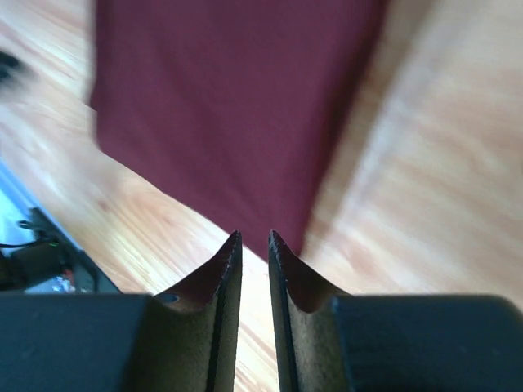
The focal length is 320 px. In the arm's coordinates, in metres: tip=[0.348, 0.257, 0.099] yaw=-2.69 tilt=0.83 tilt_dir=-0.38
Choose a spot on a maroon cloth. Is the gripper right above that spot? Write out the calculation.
Maroon cloth: at (221, 100)
Going straight down, the gripper lands at: (328, 197)
Error right in the image ≈ -0.079 m
Error up in the image ≈ 0.063 m
Image right, in the arm's axes = (cos(yaw), sin(yaw)) = (cos(-2.69), sin(-2.69)) = (-0.900, -0.436)
Image up, in the arm's axes = (-sin(yaw), cos(yaw)) = (0.436, -0.900)
Move = error right · image right + error up · image up = -0.079 · (-0.900, -0.436) + 0.063 · (0.436, -0.900) = (0.099, -0.022) m
Goal = tip + move = (0.348, 0.257) + (0.099, -0.022) = (0.447, 0.235) m
Length of the move = √(0.099² + (-0.022)²) = 0.101 m
Lined up (within 0.02 m)? 0.101 ≥ 0.02, so no
